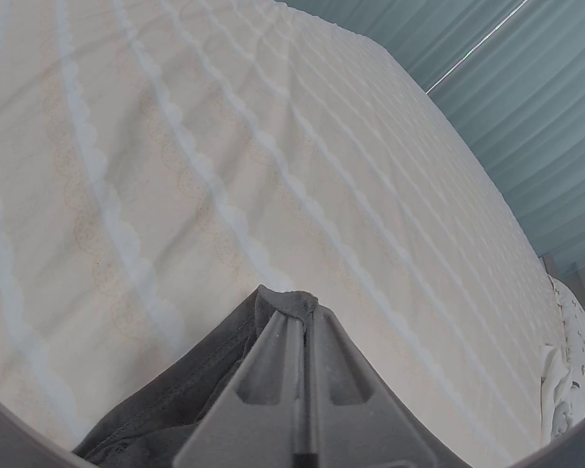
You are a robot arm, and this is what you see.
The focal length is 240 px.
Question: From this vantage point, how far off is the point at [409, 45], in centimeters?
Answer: I'd say 107.7cm.

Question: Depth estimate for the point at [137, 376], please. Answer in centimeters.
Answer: It's 11.8cm away.

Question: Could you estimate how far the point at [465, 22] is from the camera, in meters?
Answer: About 0.821m from the camera.

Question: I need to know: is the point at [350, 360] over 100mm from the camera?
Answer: No

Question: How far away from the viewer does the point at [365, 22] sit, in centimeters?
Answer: 114.6cm, roughly.

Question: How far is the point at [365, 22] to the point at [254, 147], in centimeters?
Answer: Estimated: 162.1cm.

